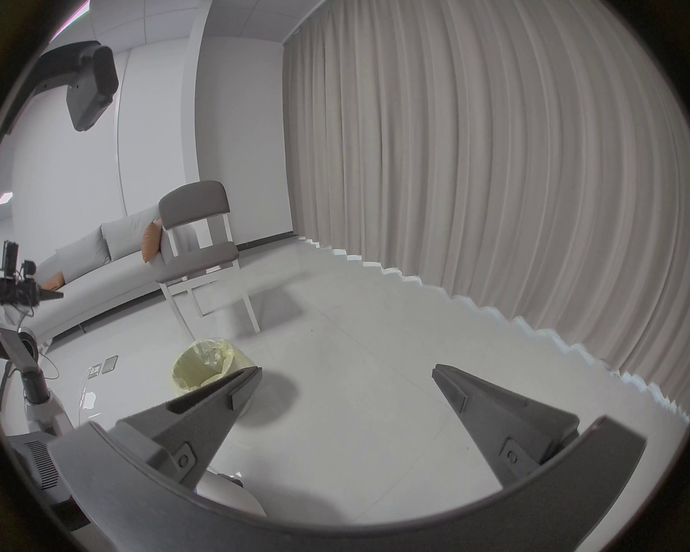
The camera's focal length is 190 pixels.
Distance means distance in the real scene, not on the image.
The estimated distance from point (x=364, y=417) to point (x=329, y=186) is 1.8 m.
Measured point to point, point (x=309, y=387) and point (x=280, y=131) are 2.8 m apart.
Measured from the camera, point (x=309, y=387) is 0.6 m away.
From the look of it, point (x=364, y=417) is 0.5 m from the camera.
The estimated depth of point (x=288, y=144) from the camera is 2.1 m.
Point (x=260, y=150) has a depth from the camera of 2.0 m.
The estimated depth of point (x=335, y=259) from the camera is 1.8 m.
